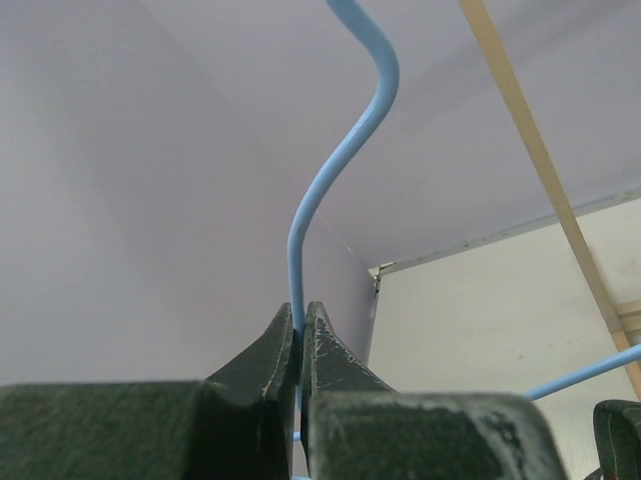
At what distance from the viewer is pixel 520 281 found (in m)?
0.561

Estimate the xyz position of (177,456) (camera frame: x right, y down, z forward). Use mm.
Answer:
(-11, 16, 29)

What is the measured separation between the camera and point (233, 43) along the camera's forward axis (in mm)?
560

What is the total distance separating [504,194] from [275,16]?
436 millimetres

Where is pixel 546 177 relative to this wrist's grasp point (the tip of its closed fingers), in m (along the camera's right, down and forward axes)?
(0.188, -0.079, 0.167)

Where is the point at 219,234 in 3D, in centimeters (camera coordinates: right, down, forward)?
(-14.3, -1.2, 52.9)

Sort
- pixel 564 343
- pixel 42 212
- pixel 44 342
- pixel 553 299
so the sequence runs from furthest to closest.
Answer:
pixel 553 299 → pixel 564 343 → pixel 42 212 → pixel 44 342

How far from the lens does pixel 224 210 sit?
549 mm

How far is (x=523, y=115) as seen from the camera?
0.286 metres

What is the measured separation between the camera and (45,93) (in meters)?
0.398

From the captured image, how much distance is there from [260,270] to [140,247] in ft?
0.594

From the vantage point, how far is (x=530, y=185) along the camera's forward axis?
0.604 metres

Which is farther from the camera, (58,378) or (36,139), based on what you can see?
(36,139)

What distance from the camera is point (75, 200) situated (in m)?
0.391

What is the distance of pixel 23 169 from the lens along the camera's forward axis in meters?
0.361

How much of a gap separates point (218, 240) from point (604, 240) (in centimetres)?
52.2

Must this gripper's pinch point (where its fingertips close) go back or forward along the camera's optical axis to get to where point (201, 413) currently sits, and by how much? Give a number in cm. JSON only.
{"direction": "back", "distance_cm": 11.4}

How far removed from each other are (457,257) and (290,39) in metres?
0.436

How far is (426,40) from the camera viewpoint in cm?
50.4

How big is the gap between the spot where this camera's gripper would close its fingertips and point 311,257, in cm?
52.8

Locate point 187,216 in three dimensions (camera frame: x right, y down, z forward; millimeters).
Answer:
(-175, -34, 495)

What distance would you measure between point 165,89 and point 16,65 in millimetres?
173

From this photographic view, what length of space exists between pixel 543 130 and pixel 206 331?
20.73 inches

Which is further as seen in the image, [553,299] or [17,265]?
[553,299]

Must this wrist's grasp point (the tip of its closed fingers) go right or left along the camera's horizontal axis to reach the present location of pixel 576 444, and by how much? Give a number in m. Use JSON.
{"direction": "right", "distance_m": 0.261}

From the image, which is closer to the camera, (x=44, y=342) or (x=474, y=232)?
(x=44, y=342)

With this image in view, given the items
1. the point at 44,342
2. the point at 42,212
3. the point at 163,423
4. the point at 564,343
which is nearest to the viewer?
the point at 163,423
